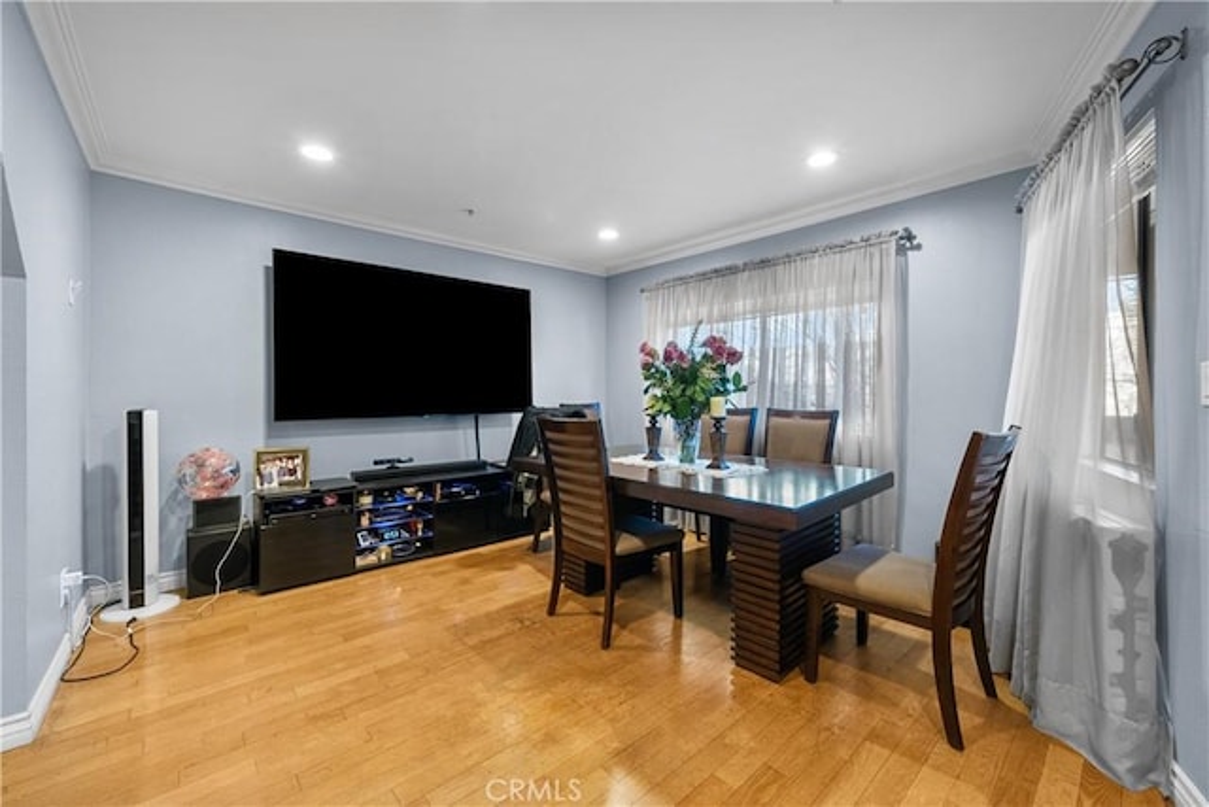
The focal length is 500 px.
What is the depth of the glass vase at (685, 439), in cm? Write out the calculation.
Opposite edges: (687, 419), (690, 464)
Physical span ≈ 25.6 cm
Span in pixels = √((690 - 687)² + (464 - 419)²) = 45 px
Depth = focal length · physical span / span in pixels = 500 · 25.6 / 45 = 284.4 cm
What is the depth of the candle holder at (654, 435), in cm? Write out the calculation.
Opposite edges: (655, 414), (652, 462)
Physical span ≈ 27.8 cm
Span in pixels = √((655 - 652)² + (462 - 414)²) = 48 px
Depth = focal length · physical span / span in pixels = 500 · 27.8 / 48 = 289.6 cm
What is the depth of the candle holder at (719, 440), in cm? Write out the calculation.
Opposite edges: (716, 416), (718, 470)
Physical span ≈ 28.3 cm
Span in pixels = √((718 - 716)² + (470 - 416)²) = 54 px
Depth = focal length · physical span / span in pixels = 500 · 28.3 / 54 = 262.0 cm
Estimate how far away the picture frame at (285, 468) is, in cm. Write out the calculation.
Opposite edges: (254, 469), (309, 469)
Physical span ≈ 35.8 cm
Span in pixels = 309 - 254 = 55 px
Depth = focal length · physical span / span in pixels = 500 · 35.8 / 55 = 325.5 cm
